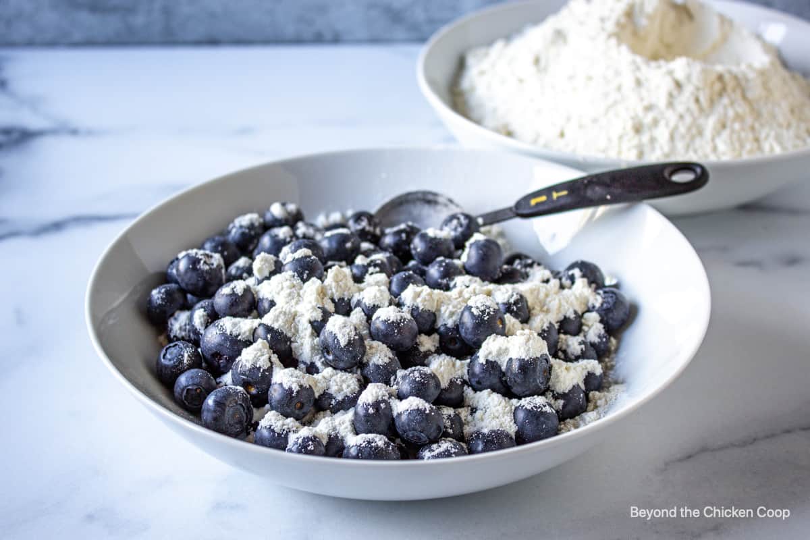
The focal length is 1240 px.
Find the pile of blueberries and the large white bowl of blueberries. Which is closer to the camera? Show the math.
Pile of blueberries: pixel (401, 268), depth ≈ 44.4 cm
Large white bowl of blueberries: pixel (393, 324), depth ≈ 39.0 cm
Compare the depths: 39.0 < 44.4
Answer: large white bowl of blueberries
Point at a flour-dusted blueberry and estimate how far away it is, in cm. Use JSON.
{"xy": [225, 342], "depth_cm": 39.7}
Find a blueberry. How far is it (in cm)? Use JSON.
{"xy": [227, 411], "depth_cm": 37.5}
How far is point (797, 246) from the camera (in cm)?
52.5
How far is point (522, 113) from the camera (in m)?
0.540
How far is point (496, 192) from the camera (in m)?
0.494
